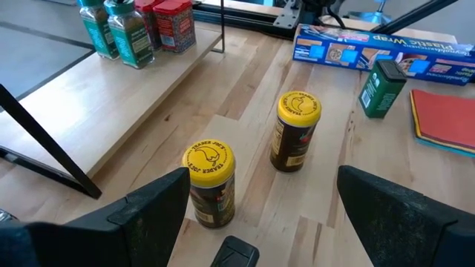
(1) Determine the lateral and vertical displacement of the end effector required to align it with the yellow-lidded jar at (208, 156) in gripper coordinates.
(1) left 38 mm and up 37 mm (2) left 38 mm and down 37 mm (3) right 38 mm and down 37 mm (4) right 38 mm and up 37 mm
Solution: (2)
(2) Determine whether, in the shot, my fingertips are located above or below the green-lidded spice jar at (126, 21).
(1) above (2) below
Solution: (2)
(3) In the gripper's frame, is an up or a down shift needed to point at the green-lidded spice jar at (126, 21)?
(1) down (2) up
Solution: (2)
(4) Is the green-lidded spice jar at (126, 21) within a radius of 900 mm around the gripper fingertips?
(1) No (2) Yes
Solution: (2)
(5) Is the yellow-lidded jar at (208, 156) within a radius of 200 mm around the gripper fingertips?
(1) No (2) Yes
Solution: (2)
